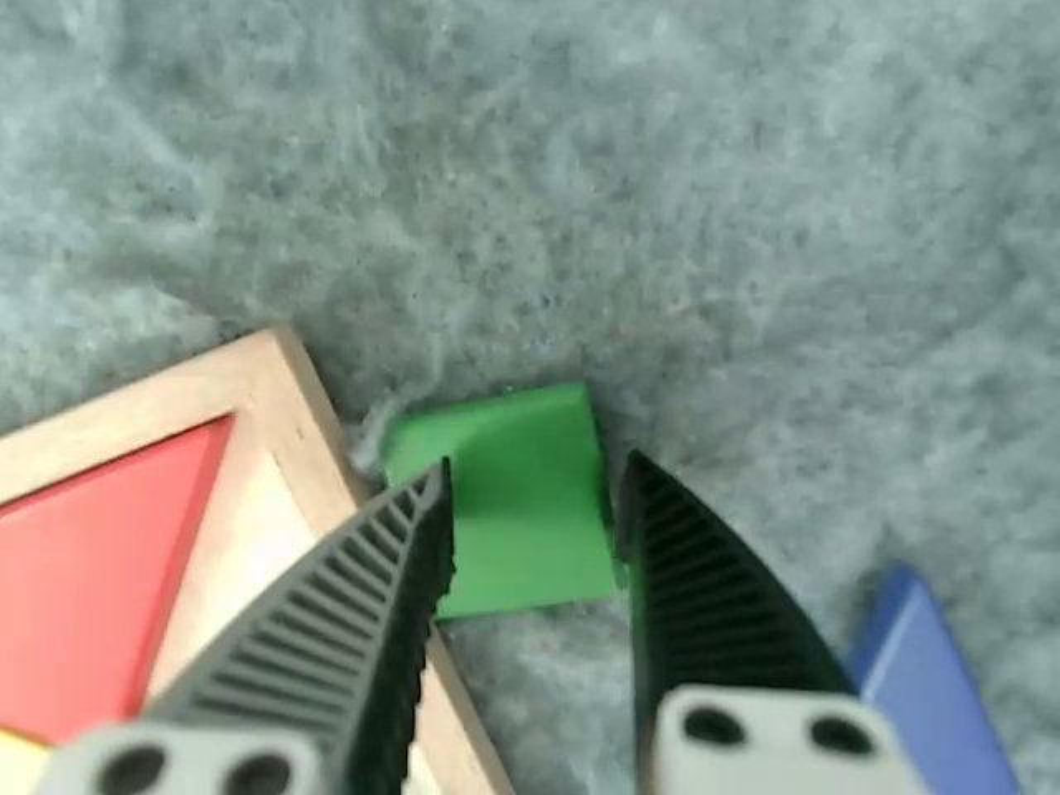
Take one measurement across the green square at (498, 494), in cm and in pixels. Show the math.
Actual size ~ 3.6 cm
Opposite edges: (483, 400), (517, 611)
Size in pixels = sqrt((517 - 483)**2 + (611 - 400)**2) = 214 px
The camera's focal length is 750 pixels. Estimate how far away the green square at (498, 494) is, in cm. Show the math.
Distance from the camera = focal length * actual size / size in pixels = 750 * 3.6 / 214 = 12.6 cm
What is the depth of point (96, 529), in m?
0.12
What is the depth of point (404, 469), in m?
0.12
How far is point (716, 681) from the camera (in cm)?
8.0
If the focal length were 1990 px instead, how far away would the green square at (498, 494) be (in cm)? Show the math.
Distance from the camera = focal length * actual size / size in pixels = 1990 * 3.6 / 214 = 33.5 cm
